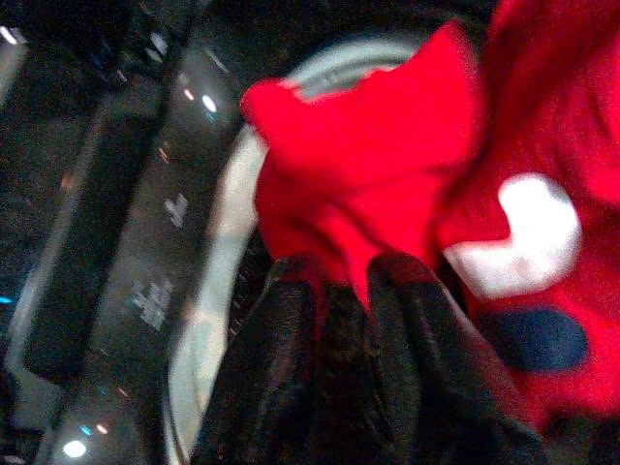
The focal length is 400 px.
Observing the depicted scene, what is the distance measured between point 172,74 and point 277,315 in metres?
0.27

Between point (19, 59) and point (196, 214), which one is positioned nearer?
point (19, 59)

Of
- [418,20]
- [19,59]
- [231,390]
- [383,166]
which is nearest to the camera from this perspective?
[231,390]

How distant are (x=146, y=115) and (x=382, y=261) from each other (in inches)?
9.54

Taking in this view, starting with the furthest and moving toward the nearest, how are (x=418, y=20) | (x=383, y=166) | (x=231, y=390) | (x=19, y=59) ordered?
(x=418, y=20) > (x=19, y=59) > (x=383, y=166) > (x=231, y=390)

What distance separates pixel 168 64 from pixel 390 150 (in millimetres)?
202

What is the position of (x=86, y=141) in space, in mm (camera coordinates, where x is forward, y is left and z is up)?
(246, 142, 57)

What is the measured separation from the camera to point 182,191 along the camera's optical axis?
31.7 centimetres

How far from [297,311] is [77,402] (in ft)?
0.88

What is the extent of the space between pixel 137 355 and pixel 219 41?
255mm

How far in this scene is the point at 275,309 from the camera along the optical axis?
70 millimetres

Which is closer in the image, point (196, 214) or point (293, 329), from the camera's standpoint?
point (293, 329)

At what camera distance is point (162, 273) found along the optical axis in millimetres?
320

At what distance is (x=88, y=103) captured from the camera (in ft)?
0.81

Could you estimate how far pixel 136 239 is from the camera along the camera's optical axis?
0.29 meters

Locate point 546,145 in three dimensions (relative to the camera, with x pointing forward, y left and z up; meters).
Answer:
(0.119, -0.071, 0.026)

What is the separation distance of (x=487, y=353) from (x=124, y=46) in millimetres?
281

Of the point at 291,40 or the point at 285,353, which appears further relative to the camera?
the point at 291,40

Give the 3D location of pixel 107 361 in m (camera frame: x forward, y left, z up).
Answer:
(0.282, 0.148, -0.093)

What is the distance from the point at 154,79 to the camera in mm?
274

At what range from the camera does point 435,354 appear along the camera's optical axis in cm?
6.1

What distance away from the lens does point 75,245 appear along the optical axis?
0.818 feet

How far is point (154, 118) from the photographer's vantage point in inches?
11.07
